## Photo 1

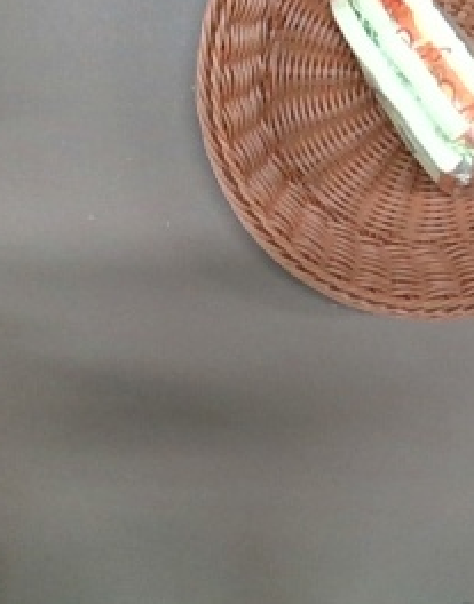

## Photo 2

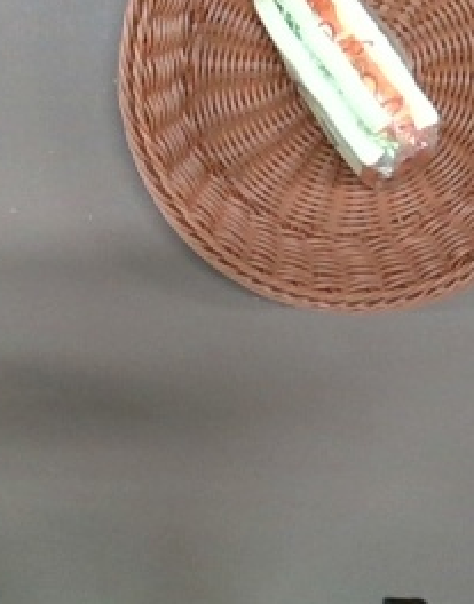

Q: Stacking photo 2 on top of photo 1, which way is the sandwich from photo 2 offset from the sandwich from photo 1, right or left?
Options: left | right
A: left
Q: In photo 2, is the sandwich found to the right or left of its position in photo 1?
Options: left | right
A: left
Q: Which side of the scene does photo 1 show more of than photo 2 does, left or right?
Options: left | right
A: left
